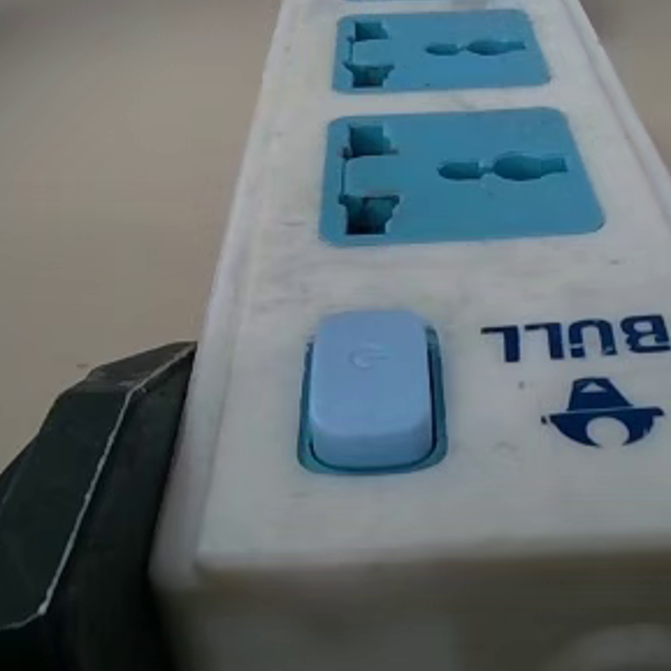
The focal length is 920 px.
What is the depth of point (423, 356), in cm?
8.0
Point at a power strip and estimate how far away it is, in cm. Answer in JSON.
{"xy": [500, 479], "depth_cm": 7.2}
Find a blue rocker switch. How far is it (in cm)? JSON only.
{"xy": [372, 421], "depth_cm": 7.4}
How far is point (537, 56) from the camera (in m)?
0.142
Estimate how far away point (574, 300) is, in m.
0.089
